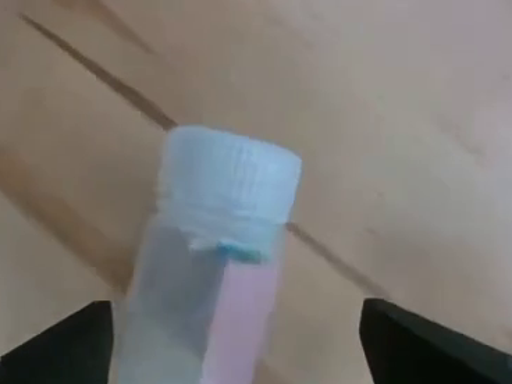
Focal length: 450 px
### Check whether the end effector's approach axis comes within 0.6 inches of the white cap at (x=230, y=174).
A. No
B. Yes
A

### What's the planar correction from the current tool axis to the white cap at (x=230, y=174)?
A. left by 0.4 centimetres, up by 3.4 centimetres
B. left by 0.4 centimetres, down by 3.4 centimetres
A

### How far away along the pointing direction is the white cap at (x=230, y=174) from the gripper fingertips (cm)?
0.8 centimetres.

